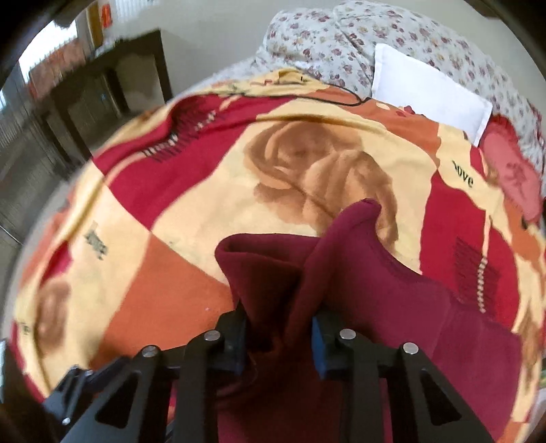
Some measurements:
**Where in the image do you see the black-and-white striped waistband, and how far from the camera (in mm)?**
I don't see the black-and-white striped waistband anywhere in the frame.

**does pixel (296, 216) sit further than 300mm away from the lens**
No

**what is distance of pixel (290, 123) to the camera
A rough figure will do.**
218mm, roughly.

